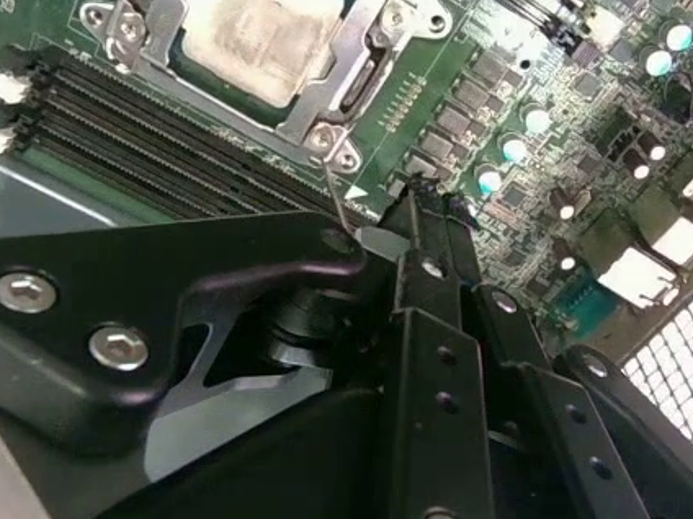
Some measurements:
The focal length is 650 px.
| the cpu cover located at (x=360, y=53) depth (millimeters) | 204 |
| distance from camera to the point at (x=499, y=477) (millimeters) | 83 |
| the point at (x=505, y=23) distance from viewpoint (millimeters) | 201 |
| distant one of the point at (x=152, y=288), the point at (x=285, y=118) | point at (x=285, y=118) |
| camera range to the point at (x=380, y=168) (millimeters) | 231 |
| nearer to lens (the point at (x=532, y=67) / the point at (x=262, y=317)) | point at (x=262, y=317) |
